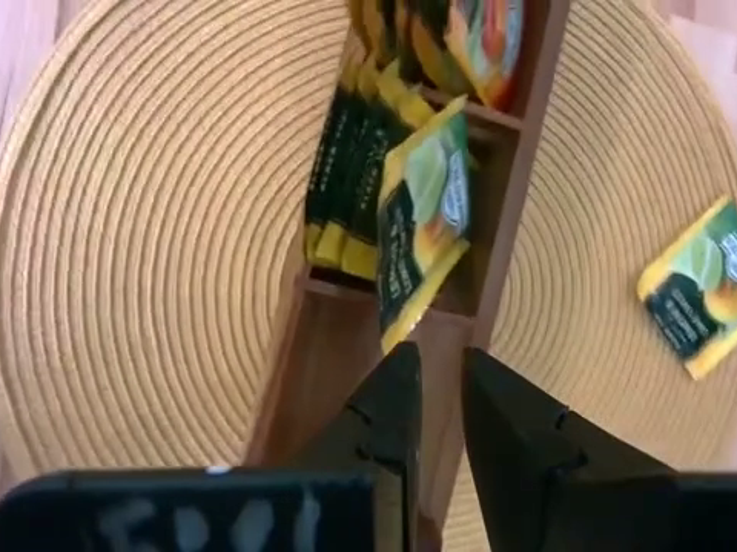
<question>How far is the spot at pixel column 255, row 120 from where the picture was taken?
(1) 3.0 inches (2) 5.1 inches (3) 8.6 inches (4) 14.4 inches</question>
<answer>3</answer>
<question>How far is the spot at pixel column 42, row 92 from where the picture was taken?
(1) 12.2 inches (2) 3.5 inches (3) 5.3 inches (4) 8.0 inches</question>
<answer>4</answer>
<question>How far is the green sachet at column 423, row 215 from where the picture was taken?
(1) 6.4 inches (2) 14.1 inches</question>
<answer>1</answer>
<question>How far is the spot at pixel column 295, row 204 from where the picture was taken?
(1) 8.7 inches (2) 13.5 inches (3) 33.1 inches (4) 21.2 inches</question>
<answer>1</answer>
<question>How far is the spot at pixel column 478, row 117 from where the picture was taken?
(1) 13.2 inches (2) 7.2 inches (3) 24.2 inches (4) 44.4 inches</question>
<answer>2</answer>
